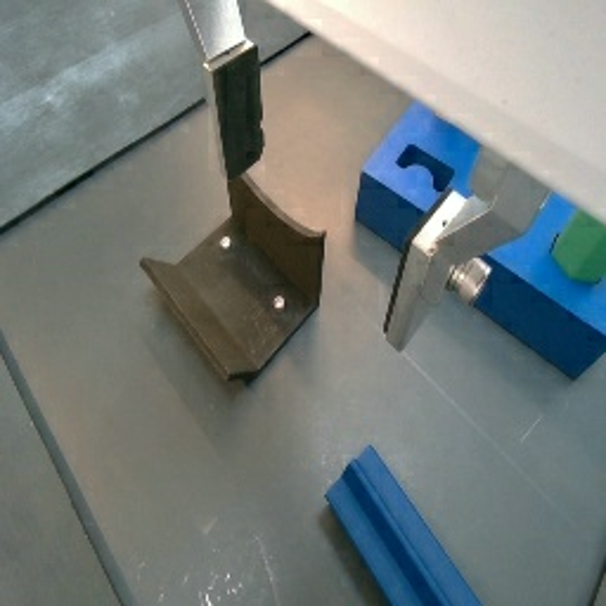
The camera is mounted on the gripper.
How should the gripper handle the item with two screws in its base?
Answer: It should align its fingers with one of the upright walls and close gently, avoiding the screw heads.
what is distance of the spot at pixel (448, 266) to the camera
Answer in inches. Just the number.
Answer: 4.2
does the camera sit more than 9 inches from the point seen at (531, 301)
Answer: Yes
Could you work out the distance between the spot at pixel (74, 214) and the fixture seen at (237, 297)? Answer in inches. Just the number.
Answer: 8.0
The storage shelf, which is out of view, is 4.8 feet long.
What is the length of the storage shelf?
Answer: 4.8 feet
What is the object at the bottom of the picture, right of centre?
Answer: A blue grooved bar
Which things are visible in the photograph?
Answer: A two-fingered gripper, a dark curved bracket with two screws, a blue block holding a green piece, and a blue grooved bar are visible on a grey surface.
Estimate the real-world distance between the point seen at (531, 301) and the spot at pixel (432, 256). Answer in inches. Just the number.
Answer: 9.9
